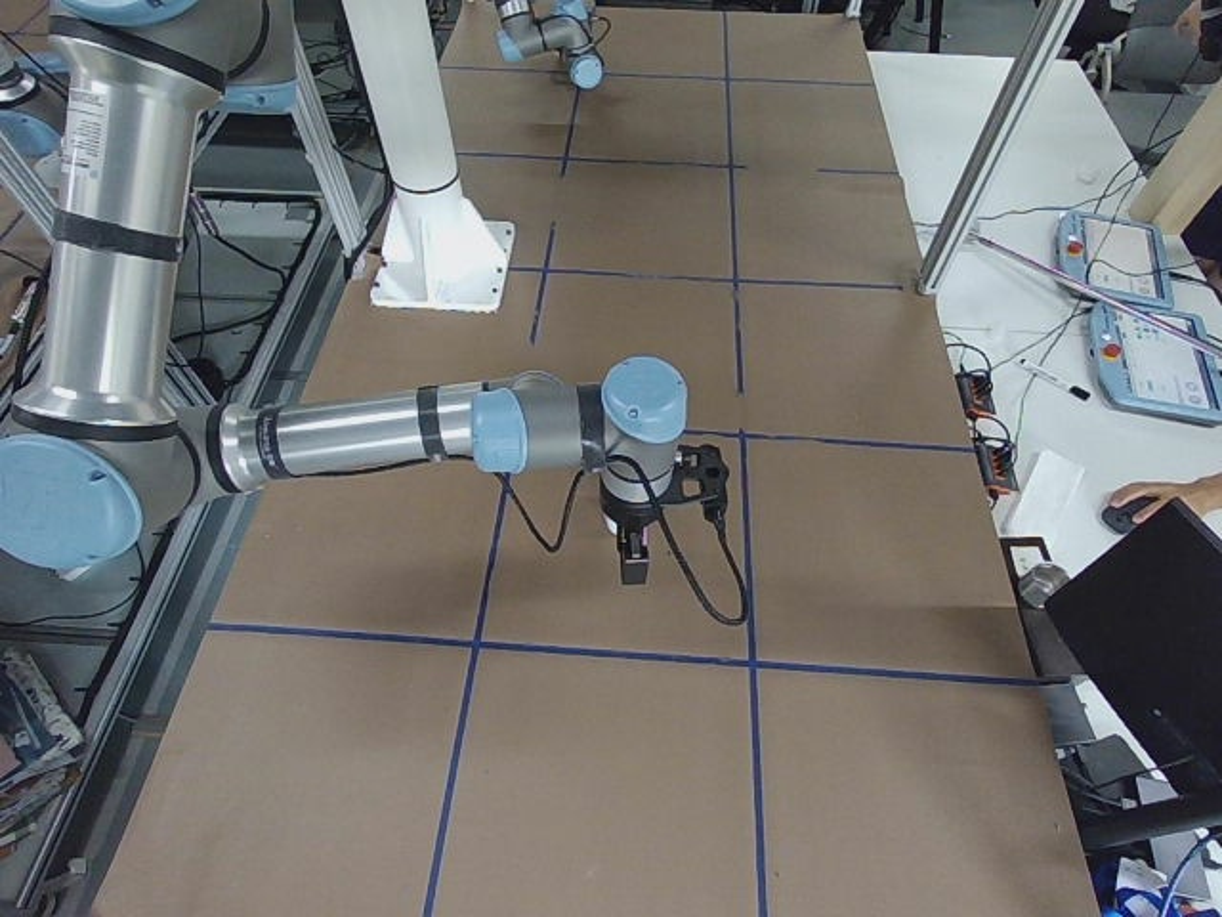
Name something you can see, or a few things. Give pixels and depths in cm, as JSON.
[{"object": "black laptop", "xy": [1140, 623], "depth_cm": 83.9}, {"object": "black computer mouse", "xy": [1117, 518], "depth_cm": 124.1}, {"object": "aluminium frame post", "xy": [1041, 44], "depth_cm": 102.9}]
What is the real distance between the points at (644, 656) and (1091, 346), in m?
1.185
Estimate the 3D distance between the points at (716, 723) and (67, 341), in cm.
83.9
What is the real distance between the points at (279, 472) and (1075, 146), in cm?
220.9
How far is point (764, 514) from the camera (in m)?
1.149
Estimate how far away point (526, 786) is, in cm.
91.6
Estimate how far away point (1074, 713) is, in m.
1.034
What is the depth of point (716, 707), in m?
0.975
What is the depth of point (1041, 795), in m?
0.911
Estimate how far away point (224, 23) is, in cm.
55.2
